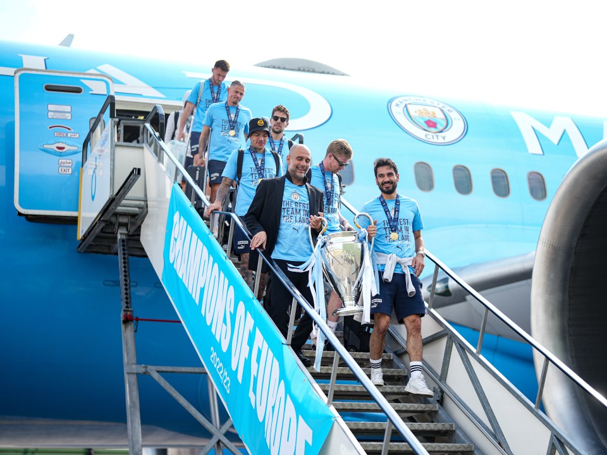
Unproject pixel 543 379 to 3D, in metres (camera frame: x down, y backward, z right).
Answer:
(0.98, -5.04, 1.55)

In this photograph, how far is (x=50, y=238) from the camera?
7.46 meters

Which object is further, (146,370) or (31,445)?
(31,445)

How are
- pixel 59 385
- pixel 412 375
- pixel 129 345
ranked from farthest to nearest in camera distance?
pixel 59 385
pixel 129 345
pixel 412 375

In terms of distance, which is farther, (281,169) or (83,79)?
(83,79)

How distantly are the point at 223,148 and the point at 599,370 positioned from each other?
11.5ft

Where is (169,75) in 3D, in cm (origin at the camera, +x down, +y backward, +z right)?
(-174, -889, -153)

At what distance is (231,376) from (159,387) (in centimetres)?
343

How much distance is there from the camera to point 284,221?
4.77 m

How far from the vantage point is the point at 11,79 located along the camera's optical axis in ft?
26.1

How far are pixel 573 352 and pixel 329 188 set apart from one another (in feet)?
7.81

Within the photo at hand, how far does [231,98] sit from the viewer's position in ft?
21.1

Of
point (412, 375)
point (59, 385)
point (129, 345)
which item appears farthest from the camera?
point (59, 385)

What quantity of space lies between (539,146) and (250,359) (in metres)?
7.13

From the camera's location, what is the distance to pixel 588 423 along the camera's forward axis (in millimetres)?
5754

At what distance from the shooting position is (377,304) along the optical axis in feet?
16.4

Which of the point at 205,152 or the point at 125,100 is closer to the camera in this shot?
the point at 205,152

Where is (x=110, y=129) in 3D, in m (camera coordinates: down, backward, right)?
(-0.79, -6.27, -1.55)

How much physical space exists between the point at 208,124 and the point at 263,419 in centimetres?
286

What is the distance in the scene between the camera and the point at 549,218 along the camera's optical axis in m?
6.18

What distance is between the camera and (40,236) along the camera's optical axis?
24.4 feet

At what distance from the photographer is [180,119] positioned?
7.41 meters

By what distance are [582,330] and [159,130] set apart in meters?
3.87
